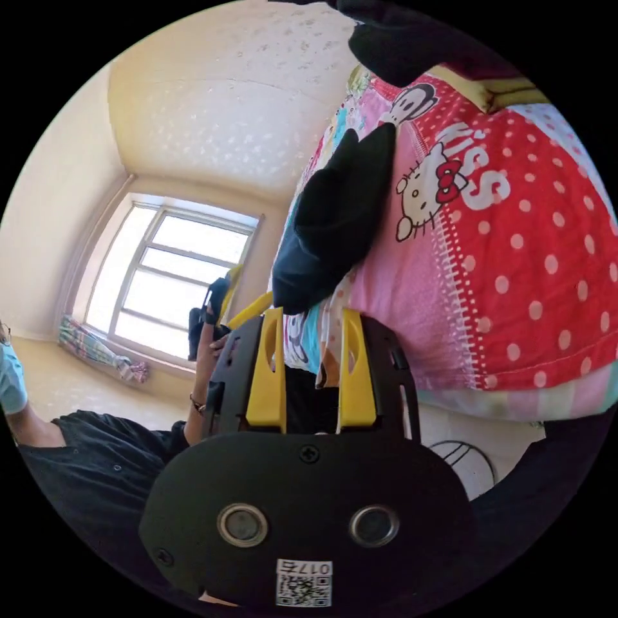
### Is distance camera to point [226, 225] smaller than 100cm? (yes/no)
No

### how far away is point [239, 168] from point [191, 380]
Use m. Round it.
2.30m

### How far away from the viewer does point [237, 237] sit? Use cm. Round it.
208cm

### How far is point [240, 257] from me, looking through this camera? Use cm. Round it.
201cm

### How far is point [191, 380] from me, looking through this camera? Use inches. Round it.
61in

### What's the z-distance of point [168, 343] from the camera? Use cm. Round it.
164cm

